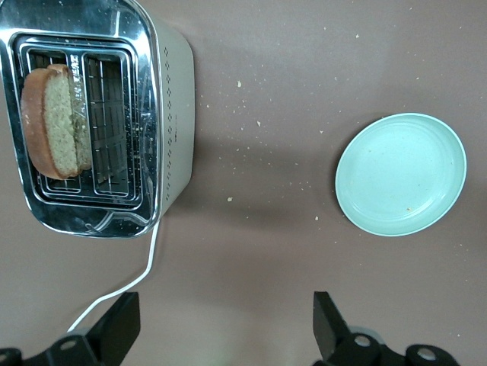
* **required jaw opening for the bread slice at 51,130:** 1.8 inches
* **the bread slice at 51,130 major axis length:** 3.8 inches
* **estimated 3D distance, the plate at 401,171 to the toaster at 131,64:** 16.3 inches
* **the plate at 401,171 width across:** 7.8 inches
